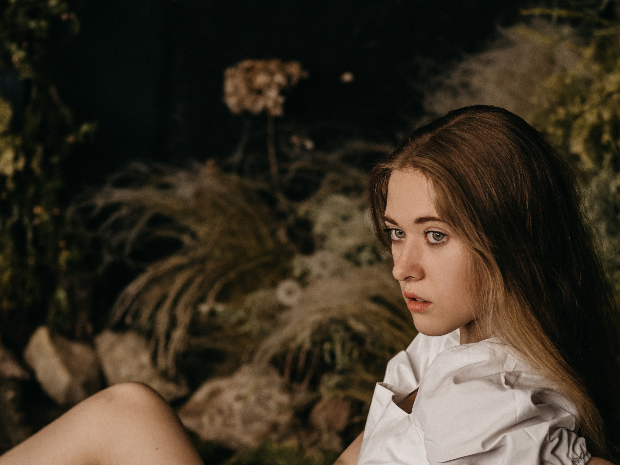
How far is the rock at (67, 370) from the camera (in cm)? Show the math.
Edges: (41, 326), (85, 398)
True size ≈ 13.8 cm
Size in the image = sqrt((85 - 41)^2 + (398 - 326)^2) = 84 px
Focal length ≈ 2570 px
Depth = focal length * true size / size in the image = 2570 * 13.8 / 84 = 422.2 cm
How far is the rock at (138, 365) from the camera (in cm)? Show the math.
Edges: (100, 333), (169, 402)
True size ≈ 16.0 cm
Size in the image = sqrt((169 - 100)^2 + (402 - 333)^2) = 98 px
Depth = focal length * true size / size in the image = 2570 * 16.0 / 98 = 419.6 cm
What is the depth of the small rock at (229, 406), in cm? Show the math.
Edges: (185, 426), (285, 382)
True size ≈ 17.4 cm
Size in the image = sqrt((285 - 185)^2 + (426 - 382)^2) = 109 px
Depth = focal length * true size / size in the image = 2570 * 17.4 / 109 = 410.3 cm
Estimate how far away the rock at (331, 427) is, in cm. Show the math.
Edges: (330, 396), (330, 450)
True size ≈ 8.6 cm
Size in the image = 450 - 396 = 54 px
Depth = focal length * true size / size in the image = 2570 * 8.6 / 54 = 409.3 cm
